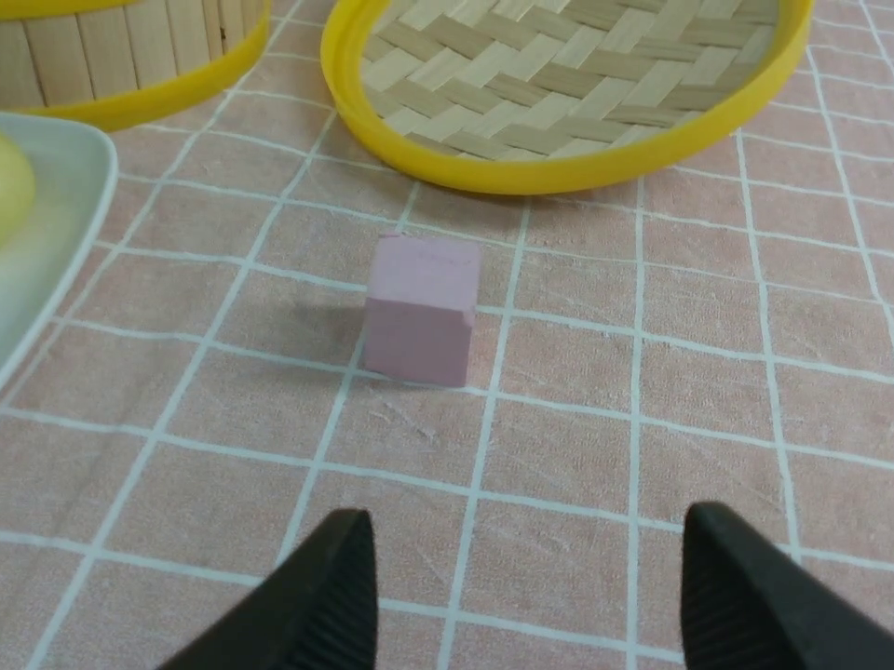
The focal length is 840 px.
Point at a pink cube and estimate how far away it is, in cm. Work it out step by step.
Pixel: (424, 282)
Edge pixels: (412, 381), (428, 238)
Size in pixels = sqrt((428 - 412)^2 + (381 - 238)^2) = 144 px
Actual size: about 4.7 cm
Distance from the camera = focal length * actual size / size in pixels = 840 * 4.7 / 144 = 27.4 cm
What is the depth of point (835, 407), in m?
0.293
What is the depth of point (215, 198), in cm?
33.9
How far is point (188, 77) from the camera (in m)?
0.378
